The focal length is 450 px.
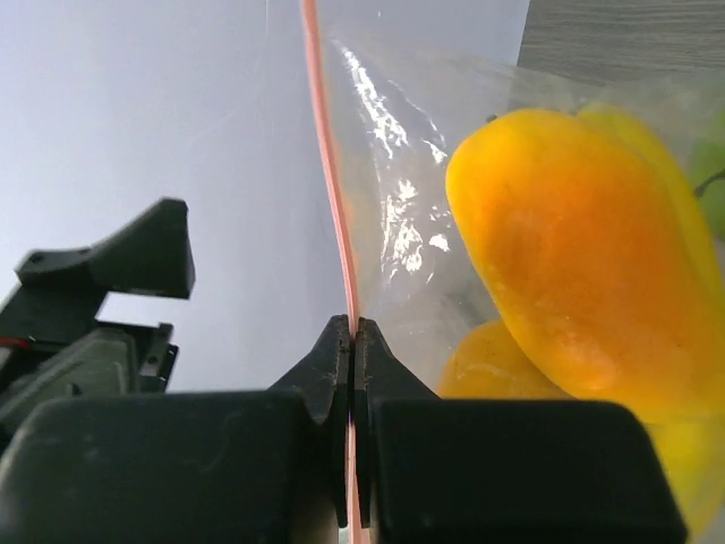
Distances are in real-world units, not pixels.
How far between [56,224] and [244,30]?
1.127 ft

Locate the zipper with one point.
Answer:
(329, 170)

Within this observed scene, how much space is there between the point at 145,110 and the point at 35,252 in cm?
30.1

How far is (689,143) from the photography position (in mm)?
327

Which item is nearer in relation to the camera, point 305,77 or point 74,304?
point 74,304

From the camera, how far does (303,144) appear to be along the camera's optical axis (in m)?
0.597

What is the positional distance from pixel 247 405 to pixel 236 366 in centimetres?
75.9

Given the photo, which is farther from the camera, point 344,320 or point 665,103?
point 665,103

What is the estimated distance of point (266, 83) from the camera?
1.802 feet

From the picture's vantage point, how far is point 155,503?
0.030 meters

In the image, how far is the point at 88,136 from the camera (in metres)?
0.528

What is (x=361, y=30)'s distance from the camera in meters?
0.544

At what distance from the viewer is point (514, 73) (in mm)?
523

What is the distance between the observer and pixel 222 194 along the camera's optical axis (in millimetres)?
602

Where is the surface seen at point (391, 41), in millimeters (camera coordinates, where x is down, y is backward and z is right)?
(-290, -555, 34)

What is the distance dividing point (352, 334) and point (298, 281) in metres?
0.586

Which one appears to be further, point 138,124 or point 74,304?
point 138,124

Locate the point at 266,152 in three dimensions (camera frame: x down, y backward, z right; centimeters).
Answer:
(-15.9, -59.0, -13.0)
